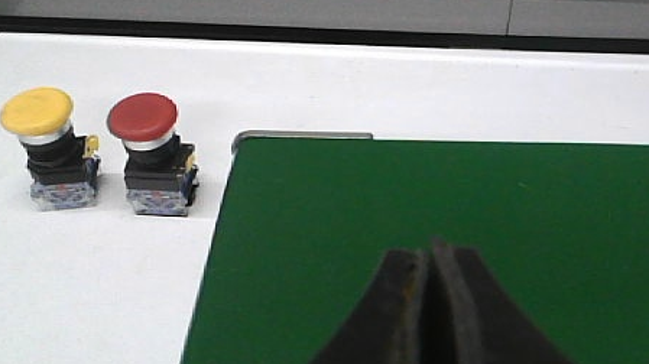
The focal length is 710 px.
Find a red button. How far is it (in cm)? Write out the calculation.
Pixel: (142, 117)
Edge pixels: (109, 117), (177, 117)
Size in the image = 177 − 109 = 68 px
Real size ≈ 3.7 cm
Depth = focal length × real size / size in the image = 710 × 3.7 / 68 = 38.6 cm
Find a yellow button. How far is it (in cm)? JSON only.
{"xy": [36, 113], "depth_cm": 40.5}
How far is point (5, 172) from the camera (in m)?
0.47
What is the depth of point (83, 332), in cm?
38.7
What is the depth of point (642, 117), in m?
0.53
